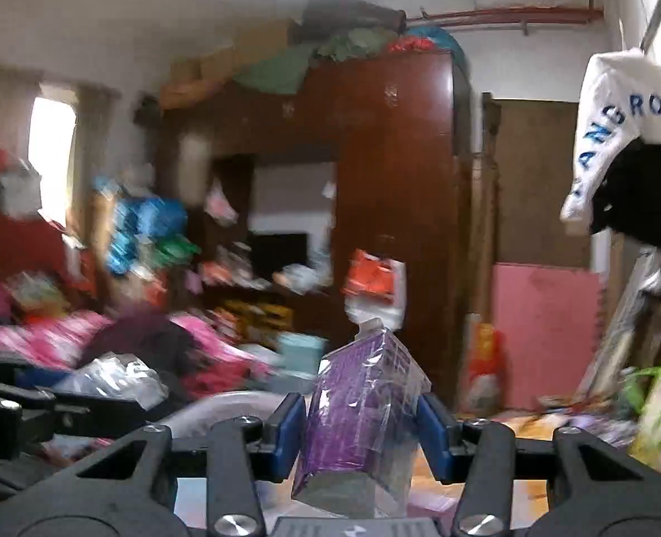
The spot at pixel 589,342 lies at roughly 2240mm from the camera.
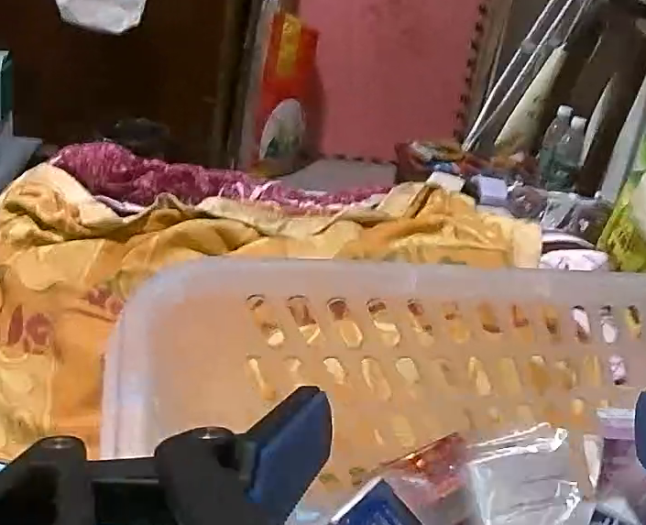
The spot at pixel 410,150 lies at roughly 1649mm from the camera.
